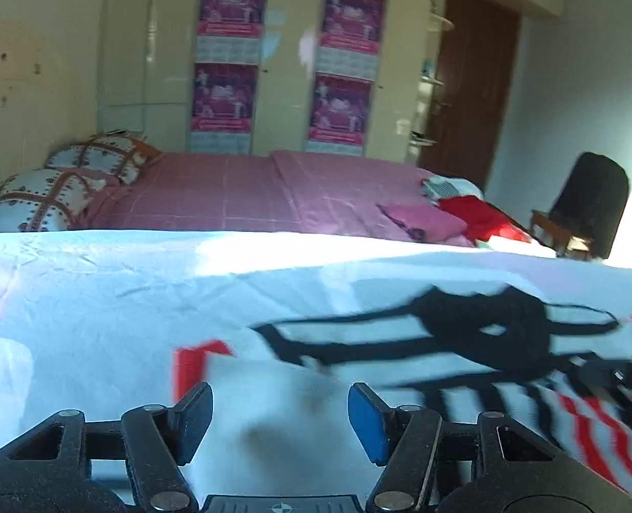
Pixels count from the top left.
Compute the depth of point <383, 255> in camera coordinates. (in centimetres)
35.5 cm
what depth is point <256, 437> at
(in centimetres)
15.0 cm
What's the straight distance from point <159, 85> over to point <256, 437>? (in centimetres)
240.9 cm
